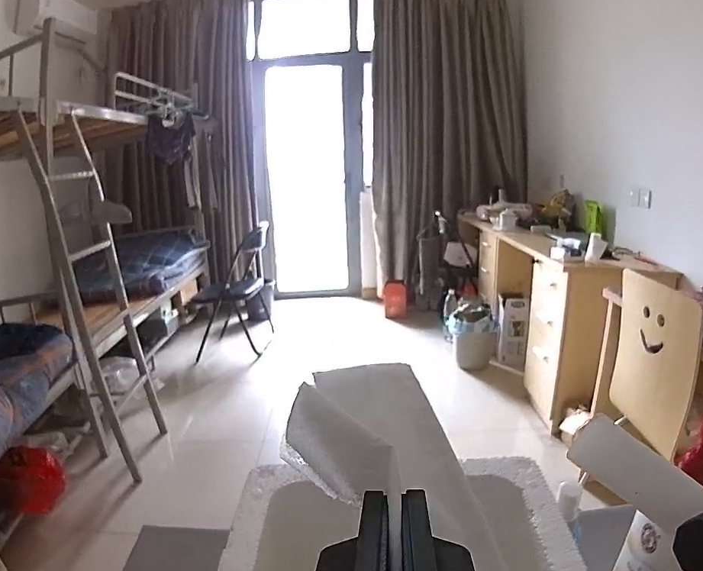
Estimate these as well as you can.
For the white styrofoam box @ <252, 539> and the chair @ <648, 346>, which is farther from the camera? the chair
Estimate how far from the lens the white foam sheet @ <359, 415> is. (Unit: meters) 0.13 metres
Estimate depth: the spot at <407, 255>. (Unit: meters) 3.55 metres
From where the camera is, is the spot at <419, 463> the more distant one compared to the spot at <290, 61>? no
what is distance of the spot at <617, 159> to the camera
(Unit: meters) 2.11 metres
